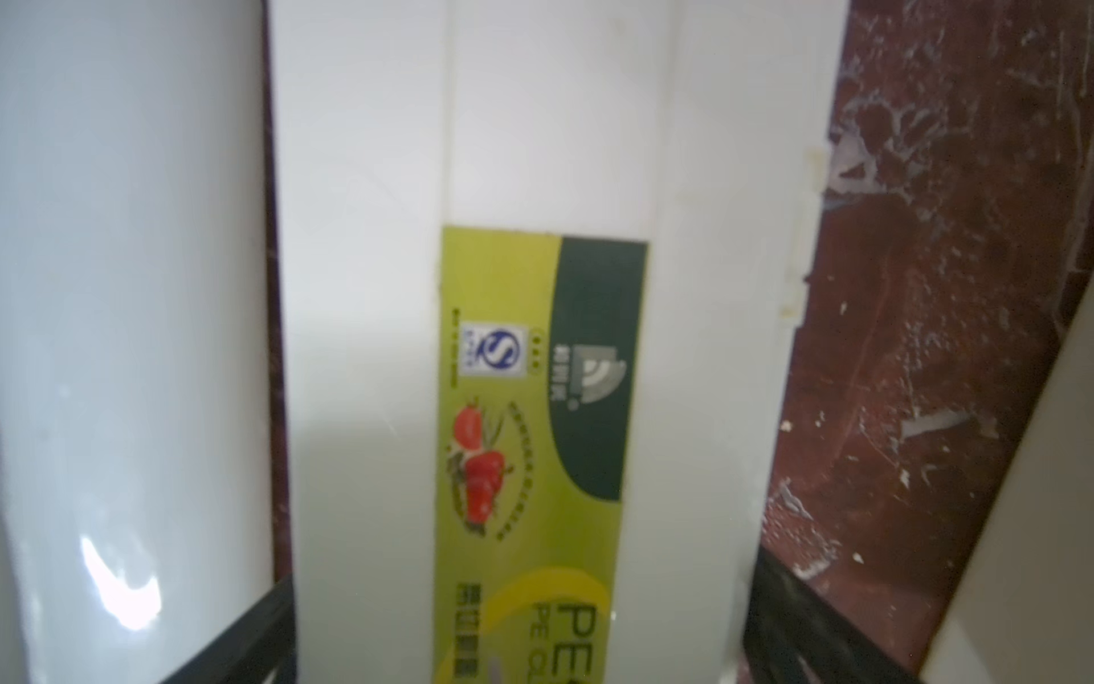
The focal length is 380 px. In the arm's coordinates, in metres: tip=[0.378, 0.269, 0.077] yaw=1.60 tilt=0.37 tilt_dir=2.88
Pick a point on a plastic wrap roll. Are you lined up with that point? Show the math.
Plastic wrap roll: pixel (146, 91)
Going straight down, the gripper lands at: (540, 556)
Gap right in the picture ≈ -0.122 m
Gap up in the picture ≈ 0.120 m
Picture right, in the arm's axes = (cos(yaw), sin(yaw)) = (cos(1.60), sin(1.60)) = (-0.029, 1.000)
Picture up, in the arm's axes = (-sin(yaw), cos(yaw)) = (-1.000, -0.029)
Move = gap right × picture right + gap up × picture up = -0.122 × (-0.029, 1.000) + 0.120 × (-1.000, -0.029) = (-0.116, -0.125) m
Target = tip + move = (0.378, 0.269) + (-0.116, -0.125) = (0.262, 0.144) m
Length of the move = √((-0.116)² + (-0.125)²) = 0.171 m
Lined up (within 0.02 m)? 0.171 ≥ 0.02, so no
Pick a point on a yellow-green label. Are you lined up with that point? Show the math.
Yellow-green label: pixel (541, 297)
Going straight down, the gripper lands at: (540, 556)
Gap right in the picture ≈ -0.003 m
Gap up in the picture ≈ 0.060 m
Picture right, in the arm's axes = (cos(yaw), sin(yaw)) = (cos(1.60), sin(1.60)) = (-0.029, 1.000)
Picture up, in the arm's axes = (-sin(yaw), cos(yaw)) = (-1.000, -0.029)
Move = gap right × picture right + gap up × picture up = -0.003 × (-0.029, 1.000) + 0.060 × (-1.000, -0.029) = (-0.060, -0.005) m
Target = tip + move = (0.378, 0.269) + (-0.060, -0.005) = (0.318, 0.264) m
Length of the move = √((-0.060)² + (-0.005)²) = 0.060 m
Lined up (within 0.02 m)? 0.060 ≥ 0.02, so no
